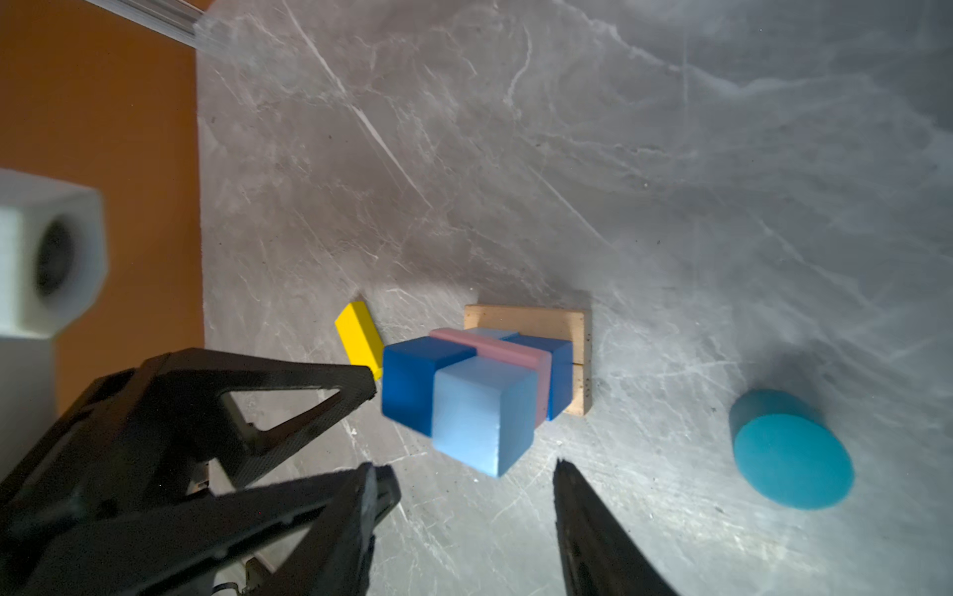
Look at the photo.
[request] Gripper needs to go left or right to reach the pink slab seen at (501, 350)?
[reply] right
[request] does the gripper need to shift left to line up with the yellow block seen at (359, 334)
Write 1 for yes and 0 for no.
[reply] 1
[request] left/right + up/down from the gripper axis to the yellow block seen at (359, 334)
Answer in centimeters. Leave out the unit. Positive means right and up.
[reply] -8.5, -6.7
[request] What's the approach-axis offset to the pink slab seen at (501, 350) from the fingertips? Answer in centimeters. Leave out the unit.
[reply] 5.7
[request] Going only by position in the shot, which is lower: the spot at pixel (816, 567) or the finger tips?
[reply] the spot at pixel (816, 567)
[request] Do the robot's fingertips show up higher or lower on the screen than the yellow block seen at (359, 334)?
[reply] lower
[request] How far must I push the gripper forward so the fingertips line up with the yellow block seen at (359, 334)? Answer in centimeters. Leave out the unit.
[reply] 17.0
